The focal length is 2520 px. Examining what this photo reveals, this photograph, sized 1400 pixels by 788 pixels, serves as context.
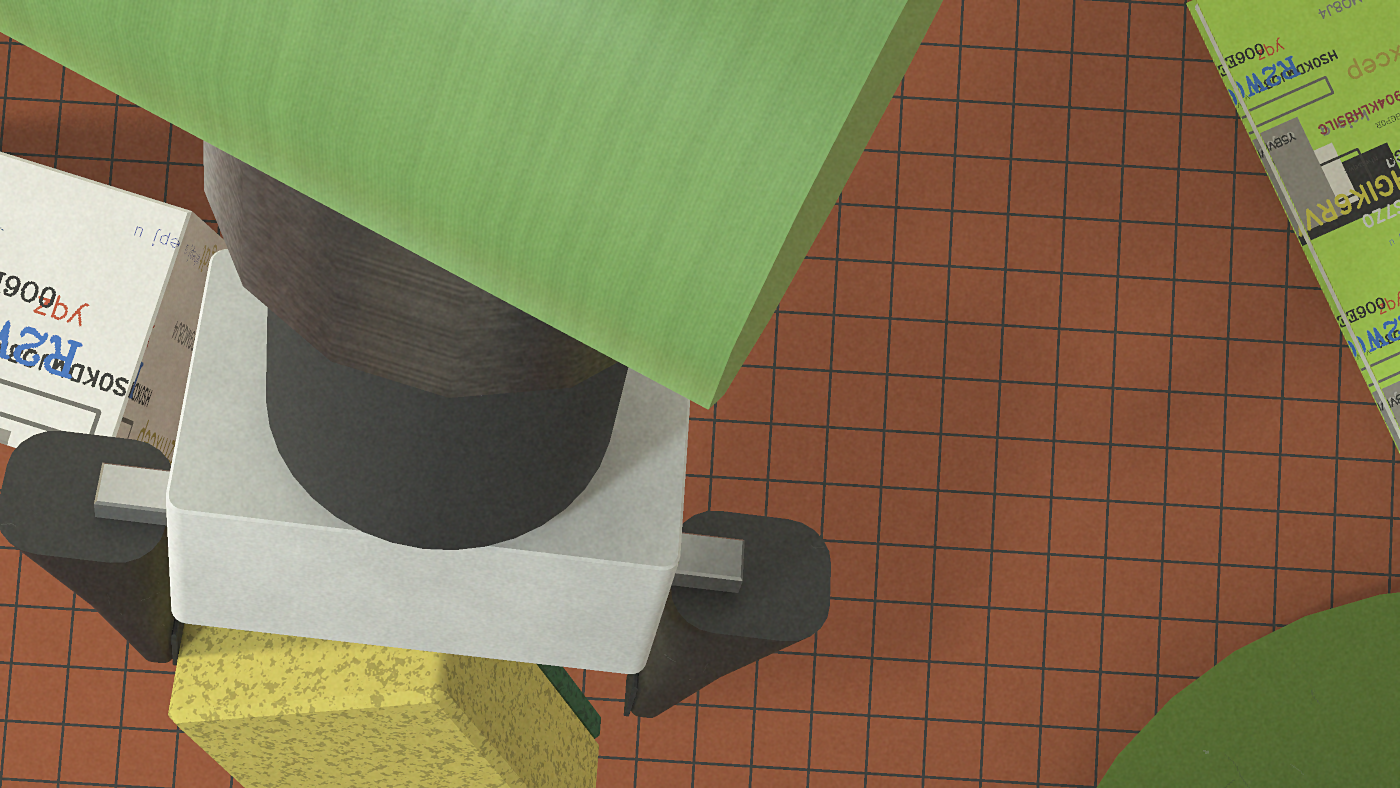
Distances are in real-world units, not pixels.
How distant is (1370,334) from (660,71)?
18.27 inches

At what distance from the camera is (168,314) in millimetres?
637

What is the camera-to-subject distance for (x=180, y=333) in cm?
65.6

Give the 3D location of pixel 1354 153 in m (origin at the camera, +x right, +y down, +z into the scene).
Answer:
(0.182, -0.067, 0.701)

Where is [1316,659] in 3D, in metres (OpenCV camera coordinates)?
(0.167, 0.072, 0.683)

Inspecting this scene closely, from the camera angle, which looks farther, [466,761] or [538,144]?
[466,761]

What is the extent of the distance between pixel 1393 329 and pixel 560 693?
0.272 m

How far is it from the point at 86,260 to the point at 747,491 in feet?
0.628

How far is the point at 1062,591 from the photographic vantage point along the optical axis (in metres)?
0.699

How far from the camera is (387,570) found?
1.415 feet

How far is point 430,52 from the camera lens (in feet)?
0.914

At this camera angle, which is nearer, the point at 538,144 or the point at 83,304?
the point at 538,144

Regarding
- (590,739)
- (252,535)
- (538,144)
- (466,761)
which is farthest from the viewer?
(590,739)

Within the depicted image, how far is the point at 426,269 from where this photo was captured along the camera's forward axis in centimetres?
33.2

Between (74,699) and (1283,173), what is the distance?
0.365m

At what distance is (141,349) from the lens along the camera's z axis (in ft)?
2.049

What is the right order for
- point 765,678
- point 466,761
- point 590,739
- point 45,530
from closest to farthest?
point 45,530
point 466,761
point 590,739
point 765,678

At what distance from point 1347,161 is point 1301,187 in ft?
0.049

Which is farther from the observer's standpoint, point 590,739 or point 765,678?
point 765,678

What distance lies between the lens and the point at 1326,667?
683mm

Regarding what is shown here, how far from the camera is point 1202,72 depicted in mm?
714

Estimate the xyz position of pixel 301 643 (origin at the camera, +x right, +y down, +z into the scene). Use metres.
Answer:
(-0.080, 0.050, 0.509)

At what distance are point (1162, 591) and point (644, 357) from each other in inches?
16.51
